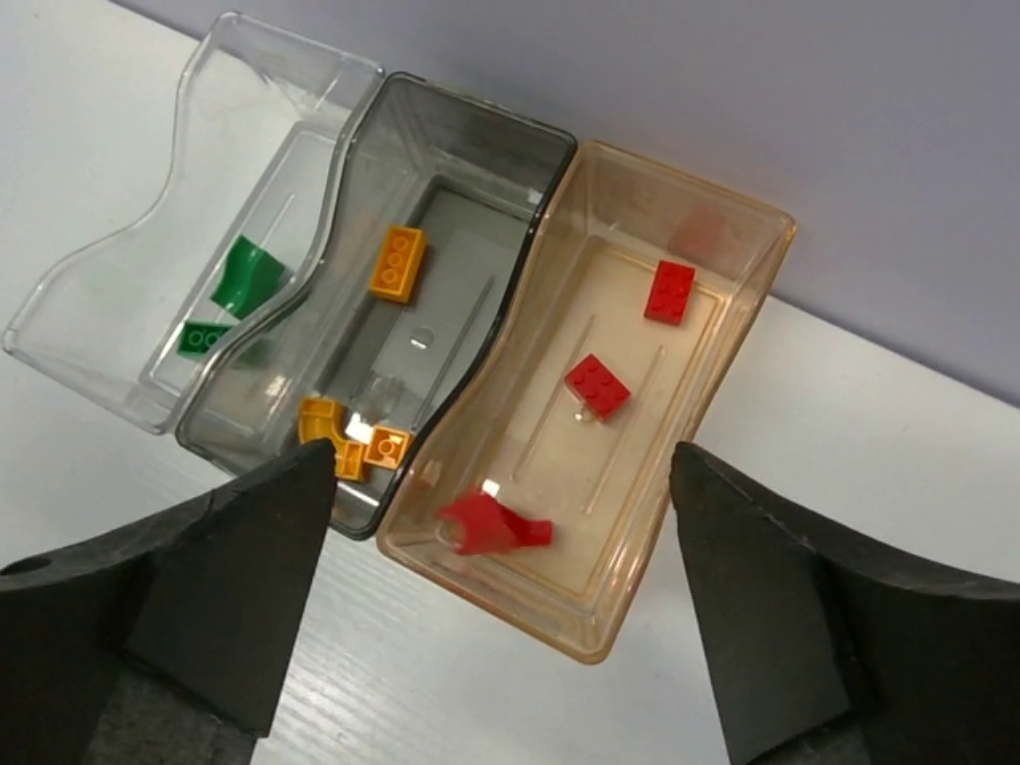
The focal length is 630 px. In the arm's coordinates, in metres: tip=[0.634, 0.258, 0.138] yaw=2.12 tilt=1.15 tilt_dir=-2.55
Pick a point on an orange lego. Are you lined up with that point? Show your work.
Orange lego: at (402, 254)
Spot straight below the gripper: (537, 498)
Offset right in the image ≈ -0.058 m
Offset up in the image ≈ 0.106 m
Image right, in the arm's axes = (cos(yaw), sin(yaw)) = (cos(2.12), sin(2.12)) = (-0.522, 0.853)
Image up, in the arm's axes = (-sin(yaw), cos(yaw)) = (-0.853, -0.522)
Move = offset right × image right + offset up × image up = -0.058 × (-0.522, 0.853) + 0.106 × (-0.853, -0.522) = (-0.060, -0.105) m
Goal = tip + move = (0.634, 0.258) + (-0.060, -0.105) = (0.574, 0.153) m
Length of the move = √((-0.060)² + (-0.105)²) = 0.121 m
Lined up (within 0.02 m)? 0.121 ≥ 0.02, so no
